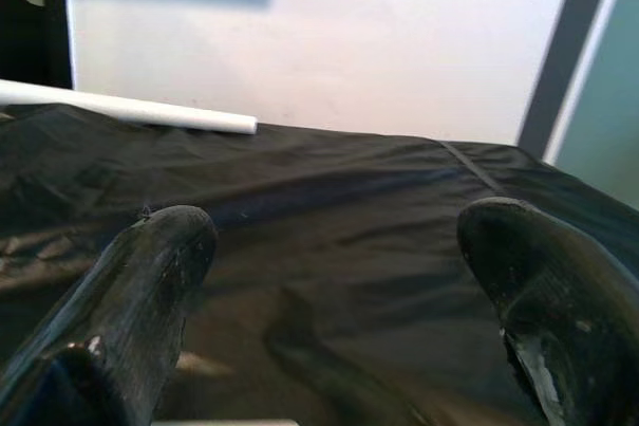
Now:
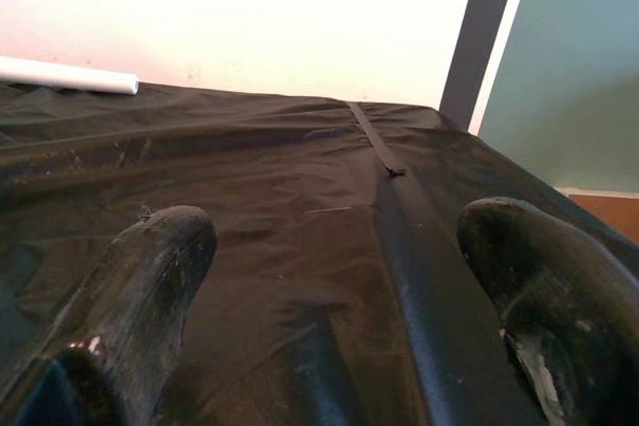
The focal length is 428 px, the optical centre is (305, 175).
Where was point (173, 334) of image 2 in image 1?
on the gripper
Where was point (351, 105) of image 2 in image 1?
[445, 144]
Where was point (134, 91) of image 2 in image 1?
[253, 131]
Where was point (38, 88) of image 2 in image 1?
[172, 129]
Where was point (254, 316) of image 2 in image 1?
hidden
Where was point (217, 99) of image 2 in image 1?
[324, 139]
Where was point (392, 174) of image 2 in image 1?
hidden
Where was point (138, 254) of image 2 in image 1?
on the gripper
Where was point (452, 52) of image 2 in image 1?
[530, 93]
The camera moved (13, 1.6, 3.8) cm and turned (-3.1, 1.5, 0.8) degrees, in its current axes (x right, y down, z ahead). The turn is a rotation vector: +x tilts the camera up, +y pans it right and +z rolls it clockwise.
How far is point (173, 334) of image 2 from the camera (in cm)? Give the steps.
In image 1: it moves with the camera, so can't triangulate
Depth ≈ 7.7 cm
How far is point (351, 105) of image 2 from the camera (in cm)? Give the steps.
In image 1: (445, 144)
Lens distortion: small
Without the rotation = (445, 144) rotated by (3.1, -1.5, -0.8) degrees = (433, 119)
Shift in x = 433 - 351 = 82 px
Pixels from centre = 433 - 305 = 128 px
Depth = (focal length * move right - pixels from centre * move ahead) / shift = (428 * 13 - 128 * 3.8) / 82 = (5564 - 486.4) / 82 = 5077.6 / 82 = 61.9 cm
